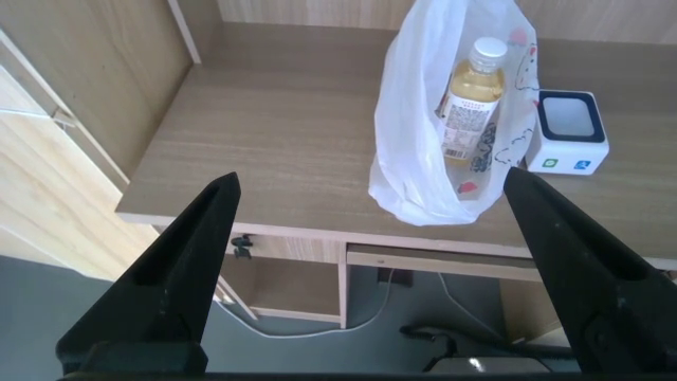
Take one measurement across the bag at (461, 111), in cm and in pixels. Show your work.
True size ≈ 19.6 cm
Edge pixels: (376, 105), (536, 118)
Apparent size = √((536 - 376)² + (118 - 105)²) = 161 px
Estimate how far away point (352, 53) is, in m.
0.649
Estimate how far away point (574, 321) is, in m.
0.090
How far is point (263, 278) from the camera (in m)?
0.998
